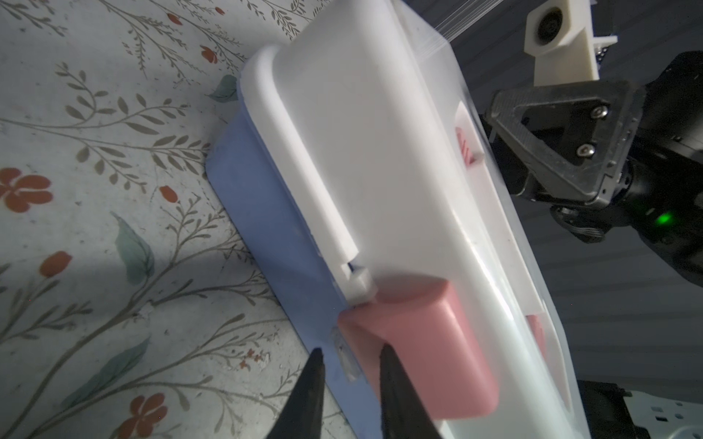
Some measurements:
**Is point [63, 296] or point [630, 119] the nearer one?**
point [63, 296]

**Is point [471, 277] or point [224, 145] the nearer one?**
point [471, 277]

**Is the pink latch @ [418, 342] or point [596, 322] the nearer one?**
pink latch @ [418, 342]

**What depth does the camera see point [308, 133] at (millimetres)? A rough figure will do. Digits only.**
92

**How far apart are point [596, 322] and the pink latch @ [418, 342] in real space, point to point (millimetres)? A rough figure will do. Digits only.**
665

